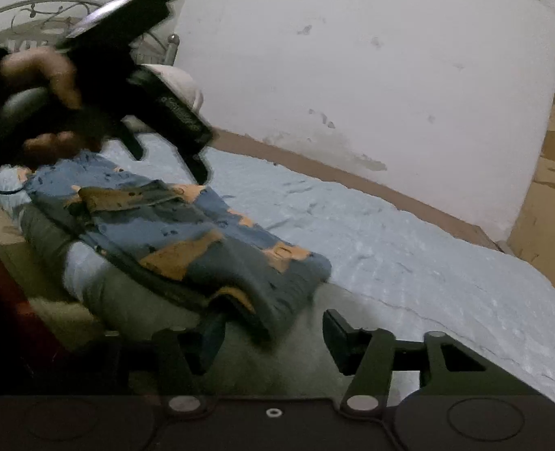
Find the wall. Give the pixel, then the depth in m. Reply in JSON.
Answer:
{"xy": [352, 64], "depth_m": 1.379}

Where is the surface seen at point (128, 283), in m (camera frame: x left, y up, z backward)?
(0.106, -0.040, -0.195)

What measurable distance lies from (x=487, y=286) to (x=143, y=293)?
1.624ft

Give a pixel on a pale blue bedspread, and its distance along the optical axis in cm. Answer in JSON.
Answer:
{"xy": [412, 256], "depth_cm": 43.4}

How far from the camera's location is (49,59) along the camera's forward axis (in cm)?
14.2

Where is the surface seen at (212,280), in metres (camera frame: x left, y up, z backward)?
(0.042, -0.035, -0.189)

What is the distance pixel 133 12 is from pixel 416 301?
0.37 meters

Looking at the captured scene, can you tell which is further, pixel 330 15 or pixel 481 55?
pixel 330 15

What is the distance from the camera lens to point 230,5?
5.061 ft

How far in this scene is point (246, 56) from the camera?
1.60 meters

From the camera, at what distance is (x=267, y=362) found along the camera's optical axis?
162mm

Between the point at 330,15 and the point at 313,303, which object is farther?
the point at 330,15

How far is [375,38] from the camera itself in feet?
4.23

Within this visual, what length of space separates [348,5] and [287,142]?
87.0 cm

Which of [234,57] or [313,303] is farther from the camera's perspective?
[234,57]

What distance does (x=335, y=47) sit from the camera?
4.551ft

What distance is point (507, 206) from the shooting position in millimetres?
1202

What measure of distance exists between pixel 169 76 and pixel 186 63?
38.76 inches

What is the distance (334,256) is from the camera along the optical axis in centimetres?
35.6
